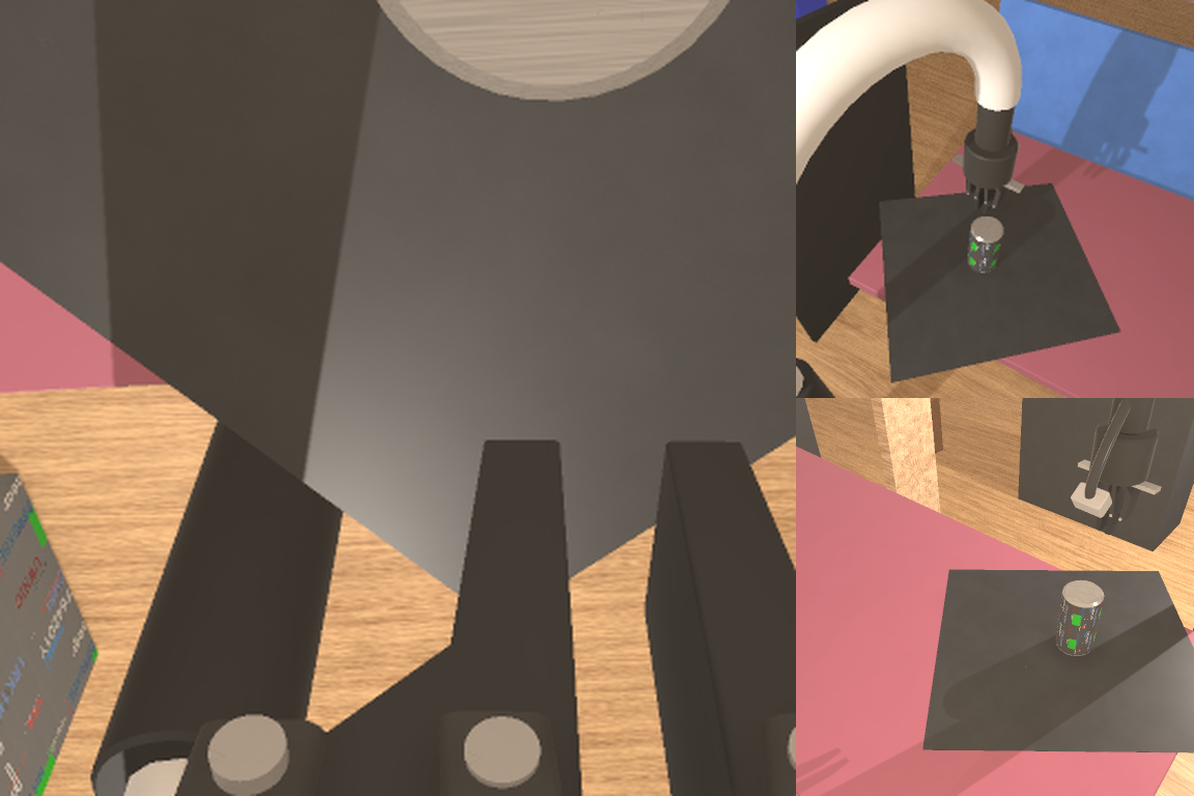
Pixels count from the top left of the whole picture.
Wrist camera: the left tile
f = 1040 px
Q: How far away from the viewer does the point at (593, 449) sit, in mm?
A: Roughly 370 mm from the viewpoint.
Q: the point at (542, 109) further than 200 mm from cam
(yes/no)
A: yes
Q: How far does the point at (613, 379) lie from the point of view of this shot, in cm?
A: Maybe 35.1 cm.
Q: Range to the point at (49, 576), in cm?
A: The depth is 141.5 cm.
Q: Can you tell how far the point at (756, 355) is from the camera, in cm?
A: 34.1 cm or so.
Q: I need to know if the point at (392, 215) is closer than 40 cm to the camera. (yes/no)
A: yes
